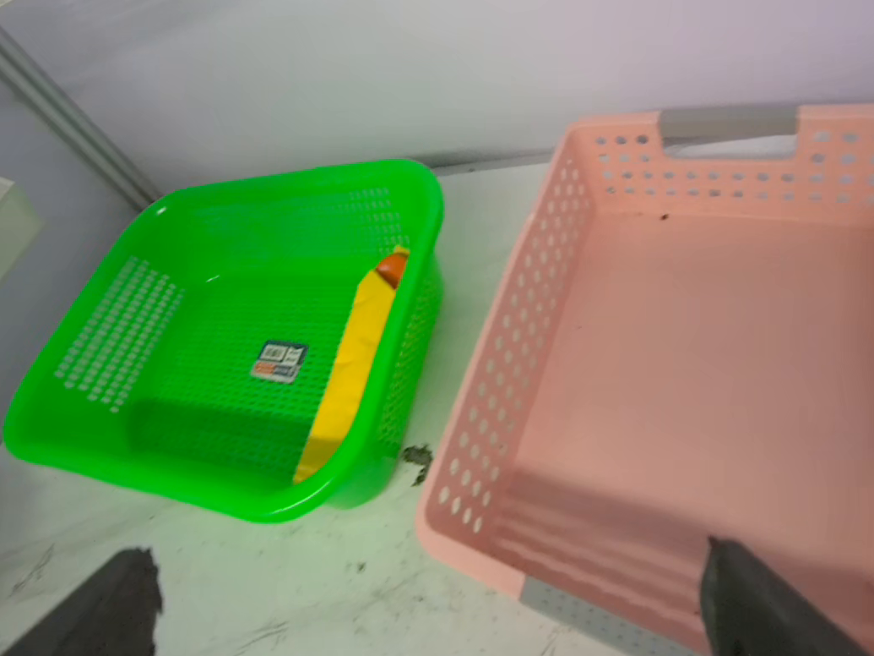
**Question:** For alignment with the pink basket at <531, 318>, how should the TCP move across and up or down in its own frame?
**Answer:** right by 7.9 cm; down by 12.5 cm

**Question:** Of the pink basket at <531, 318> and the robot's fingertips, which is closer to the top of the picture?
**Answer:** the pink basket at <531, 318>

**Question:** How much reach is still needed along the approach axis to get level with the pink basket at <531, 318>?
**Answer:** 26.0 cm

